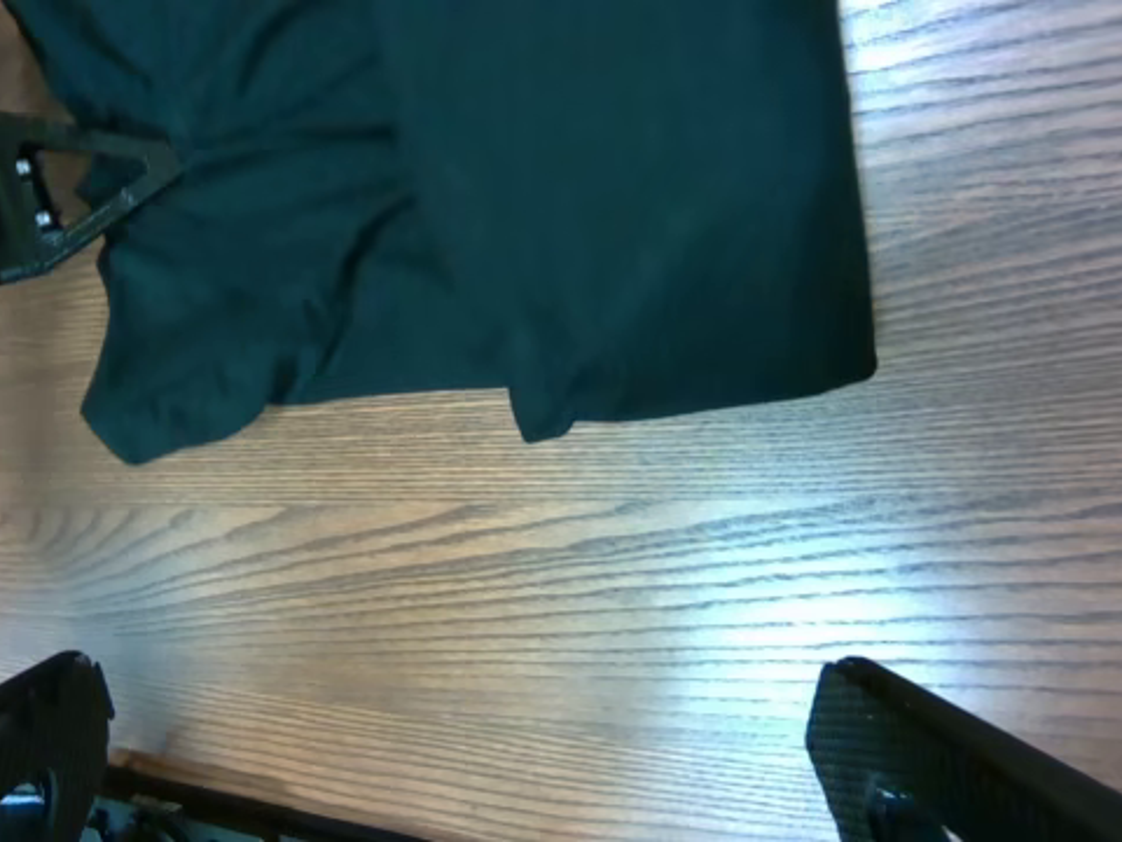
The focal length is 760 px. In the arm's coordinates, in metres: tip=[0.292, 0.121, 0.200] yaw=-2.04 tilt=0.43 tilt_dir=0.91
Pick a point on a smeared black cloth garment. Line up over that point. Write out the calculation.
Smeared black cloth garment: at (515, 195)
Going straight down, the gripper lands at: (695, 343)
Offset right in the image ~ -0.069 m
Offset up in the image ~ 0.047 m
Image right, in the arm's axes = (cos(yaw), sin(yaw)) = (cos(-2.04), sin(-2.04)) = (-0.452, -0.892)
Image up, in the arm's axes = (-sin(yaw), cos(yaw)) = (0.892, -0.452)
Move = offset right * image right + offset up * image up = -0.069 * (-0.452, -0.892) + 0.047 * (0.892, -0.452) = (0.073, 0.040) m
Goal = tip + move = (0.292, 0.121) + (0.073, 0.040) = (0.365, 0.161) m
Distance to move = sqrt(0.073**2 + 0.040**2) = 0.083 m
Lined up to begin with (within 0.02 m)? 0.083 >= 0.02, so no
